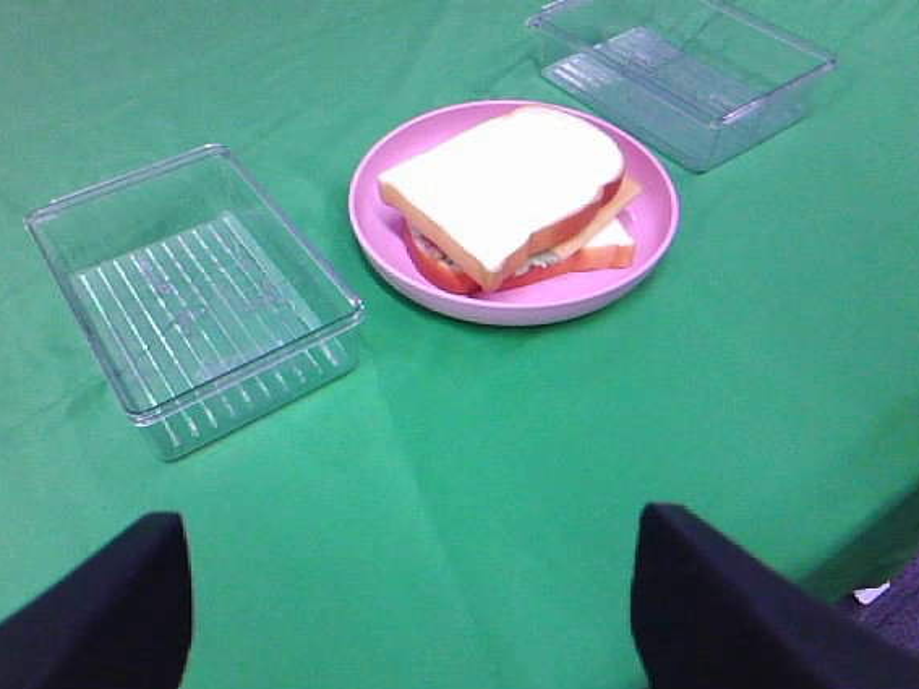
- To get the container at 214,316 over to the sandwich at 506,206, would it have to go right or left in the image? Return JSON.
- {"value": "right"}
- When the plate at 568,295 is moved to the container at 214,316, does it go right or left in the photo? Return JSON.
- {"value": "left"}
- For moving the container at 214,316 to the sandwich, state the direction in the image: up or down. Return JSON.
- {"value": "up"}
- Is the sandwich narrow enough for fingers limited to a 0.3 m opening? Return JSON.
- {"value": true}
